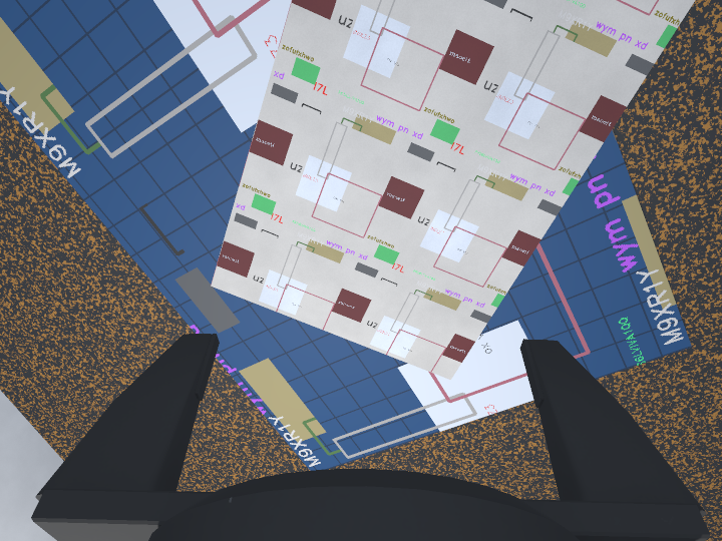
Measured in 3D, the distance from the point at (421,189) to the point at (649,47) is fifteen centimetres.
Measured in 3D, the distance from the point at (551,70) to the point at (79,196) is thirty-four centimetres.
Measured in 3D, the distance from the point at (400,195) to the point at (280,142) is nine centimetres.
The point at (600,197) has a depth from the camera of thirty-two centimetres.
